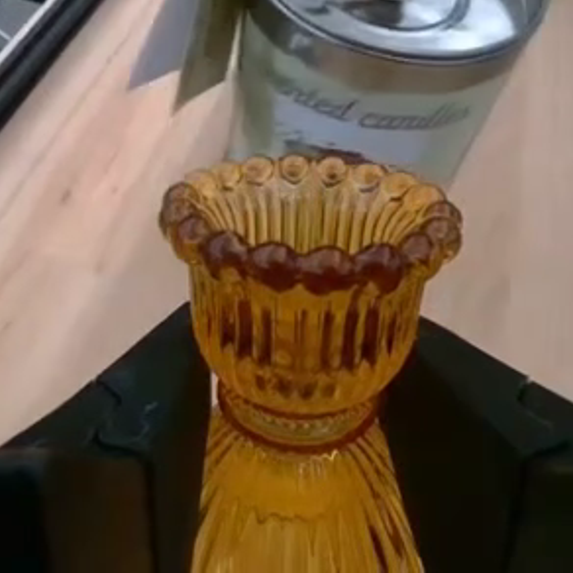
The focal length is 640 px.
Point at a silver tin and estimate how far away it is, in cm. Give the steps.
Position in the image: (369, 75)
Edge pixels: (245, 10), (522, 46)
Span in the image = √((522 − 245)² + (46 − 10)²) = 279 px
True span ≈ 6.6 cm
Depth = focal length × true span ÷ span in the image = 640 × 6.6 ÷ 279 = 15.1 cm
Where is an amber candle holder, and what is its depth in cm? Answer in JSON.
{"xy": [316, 208], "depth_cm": 9.2}
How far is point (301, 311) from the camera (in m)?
0.071
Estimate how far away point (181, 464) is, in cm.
7.8
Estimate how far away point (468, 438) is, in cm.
7.0
